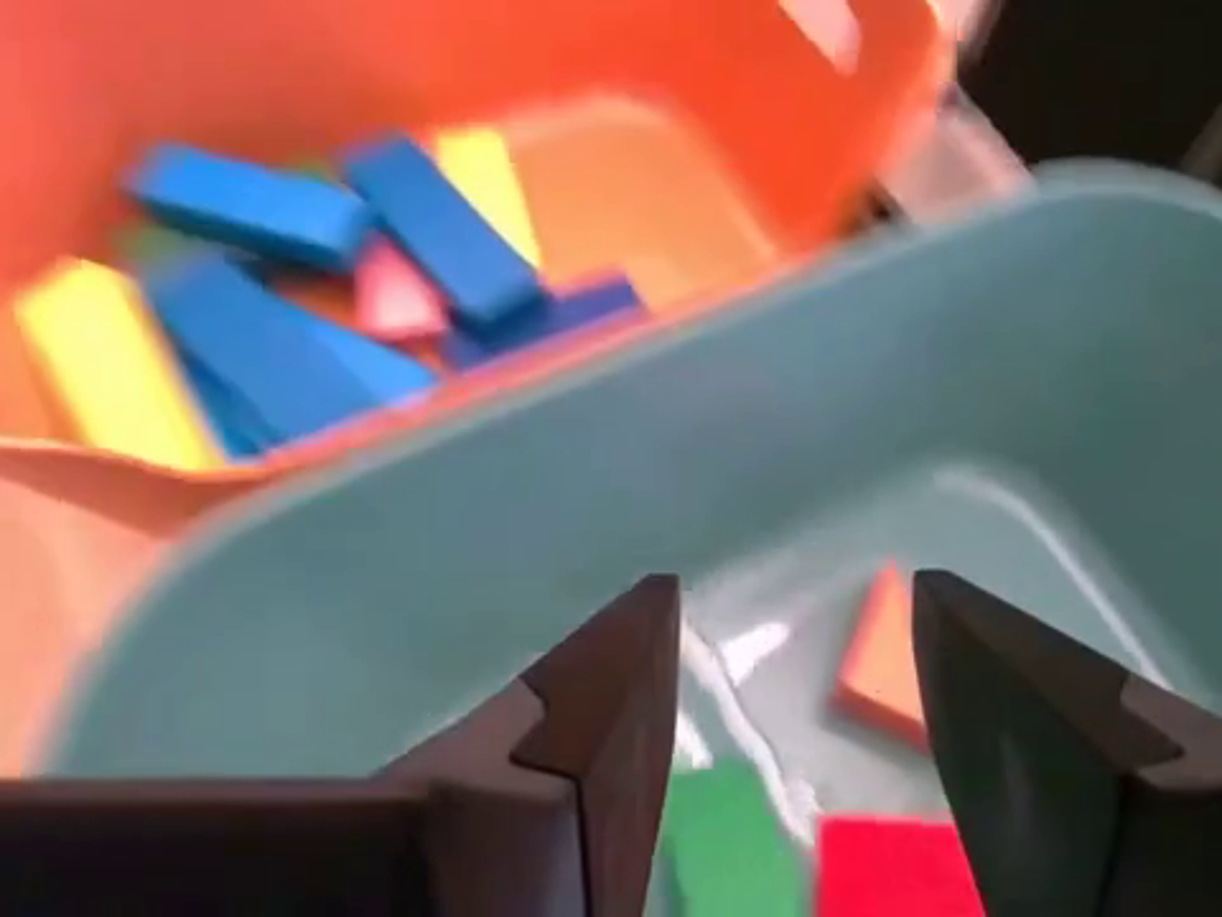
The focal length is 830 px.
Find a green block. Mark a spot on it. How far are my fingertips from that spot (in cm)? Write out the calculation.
Where the fingertips would meet: pixel (801, 604), depth ≈ 10.9 cm
Green block: pixel (739, 864), depth ≈ 22.0 cm
Ahead = object depth - fingertip depth = 22.0 - 10.9 = 11.1 cm
Right of the fingertips ≈ -0.5 cm
Down from the fingertips ≈ 8.8 cm
Straight-line distance = √(ahead² + right² + down²) = √(11.1² + (-0.5)² + 8.8²) = 14.2 cm
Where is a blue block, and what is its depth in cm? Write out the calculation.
Location: (291, 217)
Edge pixels: (134, 177), (368, 237)
Span in the image = √((368 - 134)² + (237 - 177)²) = 242 px
Real span ≈ 7.8 cm
Depth = focal length · real span / span in the image = 830 · 7.8 / 242 = 26.8 cm
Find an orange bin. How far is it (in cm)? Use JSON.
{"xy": [703, 138], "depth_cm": 34.4}
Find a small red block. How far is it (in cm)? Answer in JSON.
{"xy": [897, 869], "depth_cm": 22.1}
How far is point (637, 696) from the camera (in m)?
0.077
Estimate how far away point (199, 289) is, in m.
0.264
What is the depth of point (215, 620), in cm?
14.9
